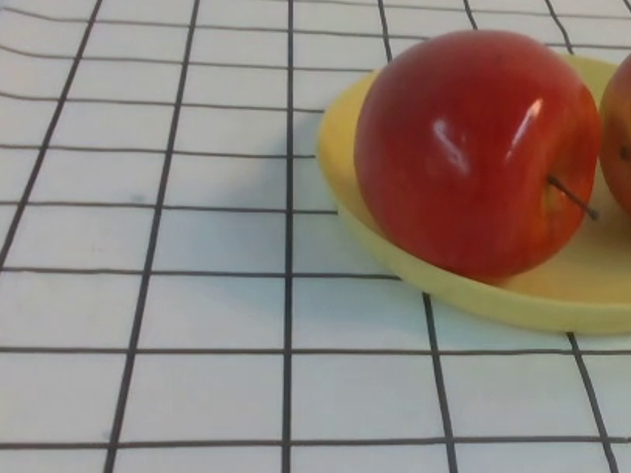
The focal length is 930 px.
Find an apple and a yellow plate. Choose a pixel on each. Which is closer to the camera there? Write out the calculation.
Apple: at (476, 115), depth ~ 28.7 cm
Yellow plate: at (617, 278), depth ~ 34.6 cm
Depths: 28.7 < 34.6
Closer to the camera: apple
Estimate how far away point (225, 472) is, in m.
0.265
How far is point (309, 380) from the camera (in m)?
0.295
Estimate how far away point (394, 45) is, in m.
0.479
